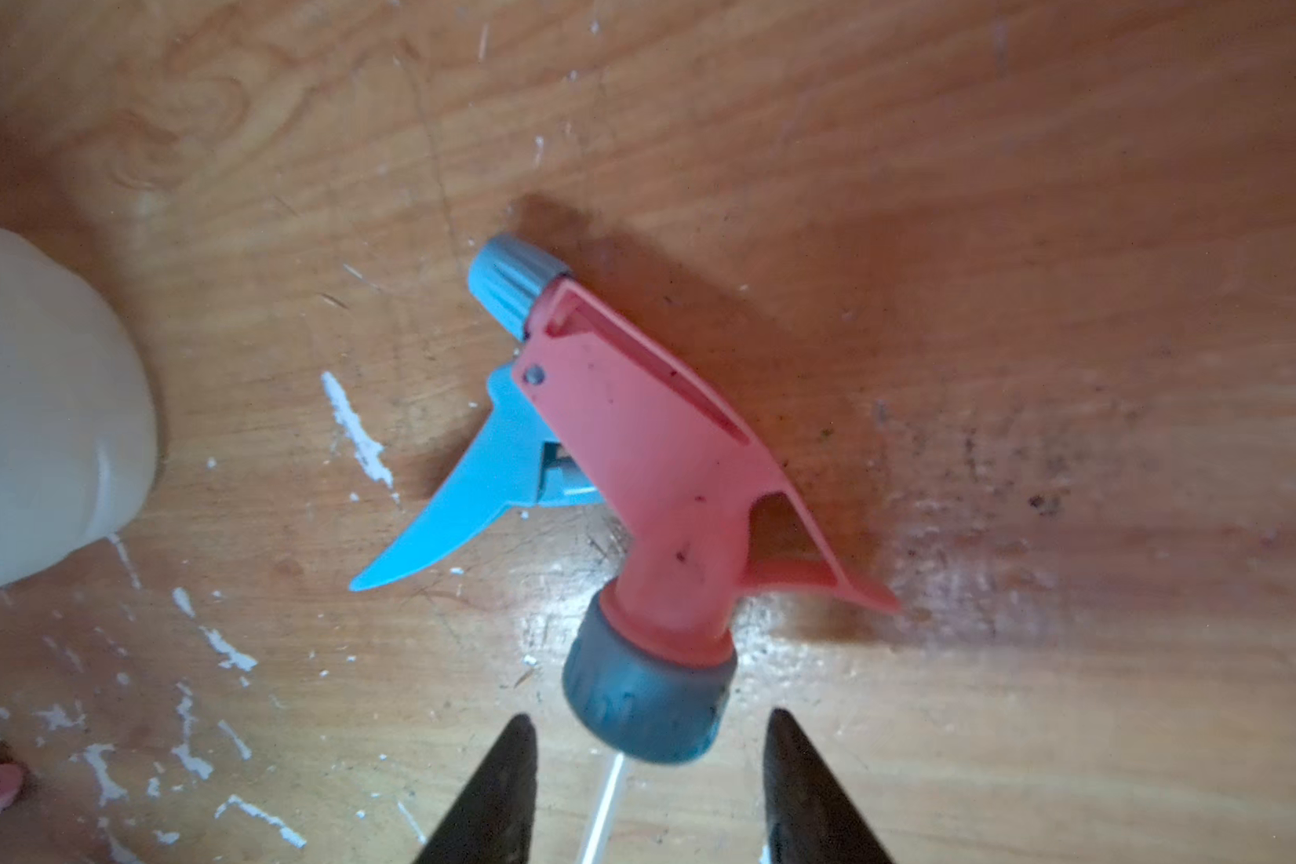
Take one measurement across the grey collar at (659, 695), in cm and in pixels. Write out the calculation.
True size ≈ 2.8 cm
Edges: (567, 658), (720, 720)
Apparent size = √((720 - 567)² + (720 - 658)²) = 165 px
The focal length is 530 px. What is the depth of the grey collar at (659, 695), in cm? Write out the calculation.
Depth = focal length × true size / apparent size = 530 × 2.8 / 165 = 9.0 cm
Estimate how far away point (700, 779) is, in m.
0.129
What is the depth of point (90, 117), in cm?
12.2
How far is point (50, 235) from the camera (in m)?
0.134
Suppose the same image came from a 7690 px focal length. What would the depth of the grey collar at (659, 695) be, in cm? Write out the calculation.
Depth = focal length × true size / apparent size = 7690 × 2.8 / 165 = 130.5 cm
